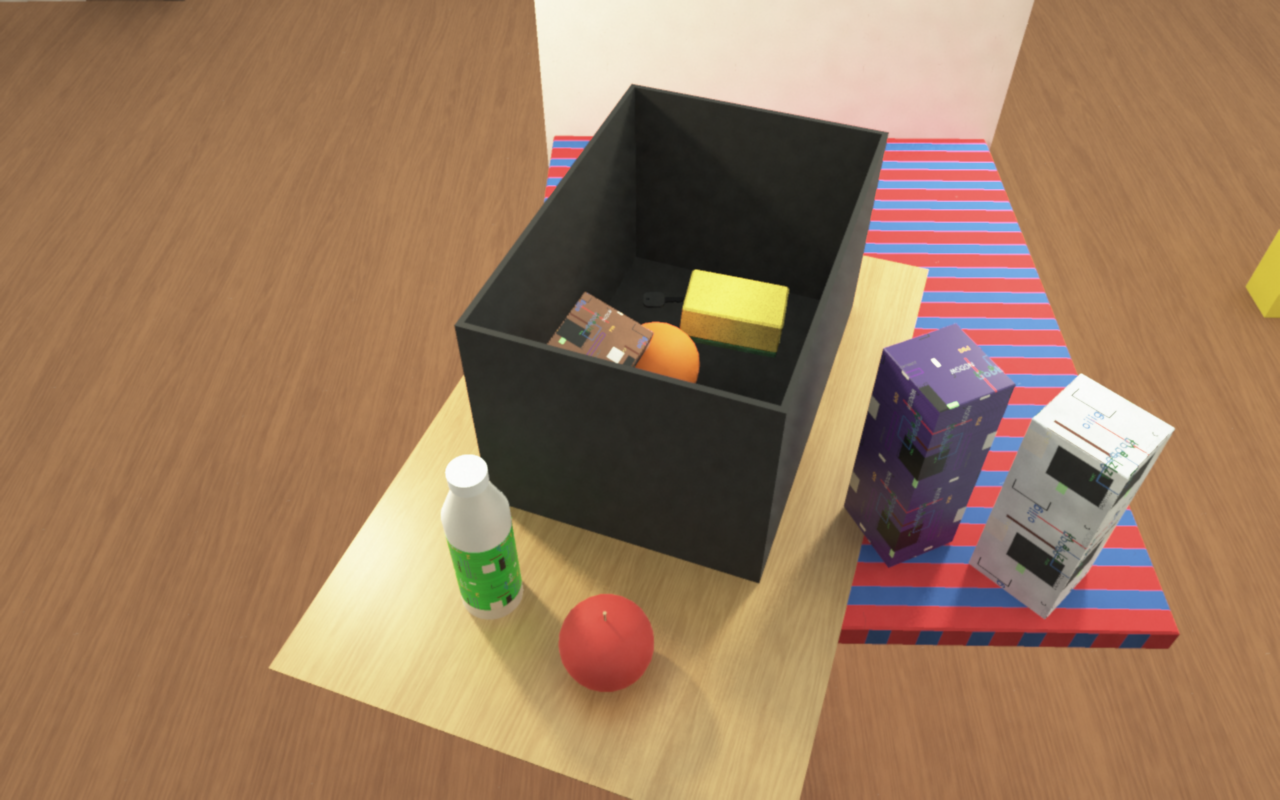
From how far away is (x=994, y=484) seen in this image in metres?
0.916

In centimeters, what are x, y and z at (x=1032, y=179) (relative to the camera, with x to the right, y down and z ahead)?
(100.8, -56.6, 250.7)

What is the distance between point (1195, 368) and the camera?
6.711ft

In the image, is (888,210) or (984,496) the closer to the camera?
(984,496)

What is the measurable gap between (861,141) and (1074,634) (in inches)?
18.98

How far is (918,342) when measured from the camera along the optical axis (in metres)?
0.751

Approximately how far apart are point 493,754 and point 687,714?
0.830 meters

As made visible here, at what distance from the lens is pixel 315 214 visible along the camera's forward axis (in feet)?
7.937

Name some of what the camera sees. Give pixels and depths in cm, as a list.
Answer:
- sponge (734, 313): 88.8 cm

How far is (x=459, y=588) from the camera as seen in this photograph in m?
0.809

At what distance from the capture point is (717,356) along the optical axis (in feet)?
3.369

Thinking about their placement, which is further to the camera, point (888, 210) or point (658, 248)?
point (888, 210)

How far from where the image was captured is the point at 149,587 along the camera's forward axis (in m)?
1.696

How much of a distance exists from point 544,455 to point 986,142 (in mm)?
836

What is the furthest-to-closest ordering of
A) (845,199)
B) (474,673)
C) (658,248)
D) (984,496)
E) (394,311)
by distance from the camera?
(394,311)
(658,248)
(845,199)
(984,496)
(474,673)

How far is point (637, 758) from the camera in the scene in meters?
0.739

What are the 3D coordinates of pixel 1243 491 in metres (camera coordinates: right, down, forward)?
(1.129, 0.171, 1.827)

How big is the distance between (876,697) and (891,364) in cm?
96.9
